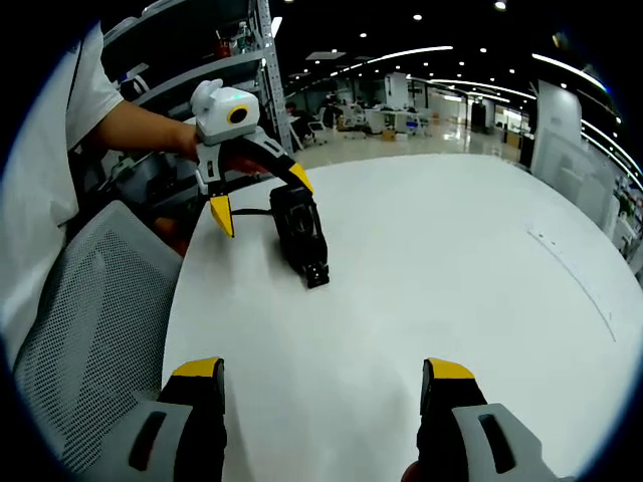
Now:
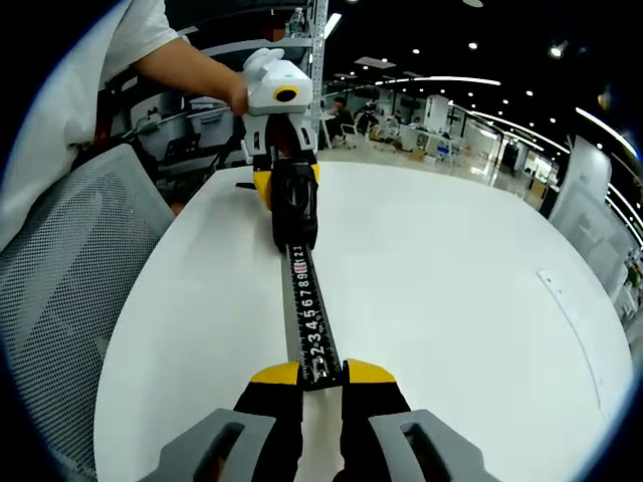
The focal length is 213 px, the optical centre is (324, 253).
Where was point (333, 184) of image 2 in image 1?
[322, 192]
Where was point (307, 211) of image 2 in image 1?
[315, 232]
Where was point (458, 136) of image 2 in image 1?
[423, 107]
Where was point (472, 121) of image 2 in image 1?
[433, 89]
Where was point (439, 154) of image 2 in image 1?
[409, 129]
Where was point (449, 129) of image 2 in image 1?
[413, 102]
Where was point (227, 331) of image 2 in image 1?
[273, 356]
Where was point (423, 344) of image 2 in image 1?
[443, 321]
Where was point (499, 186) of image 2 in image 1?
[475, 149]
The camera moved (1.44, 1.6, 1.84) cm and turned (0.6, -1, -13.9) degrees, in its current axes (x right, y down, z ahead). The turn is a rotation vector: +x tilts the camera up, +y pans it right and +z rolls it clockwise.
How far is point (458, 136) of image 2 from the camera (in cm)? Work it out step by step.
Match in image 1: (423, 107)
Lens distortion: too large to triangulate
Depth ≈ 397.1 cm
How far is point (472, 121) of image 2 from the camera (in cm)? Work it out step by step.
Match in image 1: (433, 89)
Lens distortion: too large to triangulate
Depth ≈ 359.9 cm
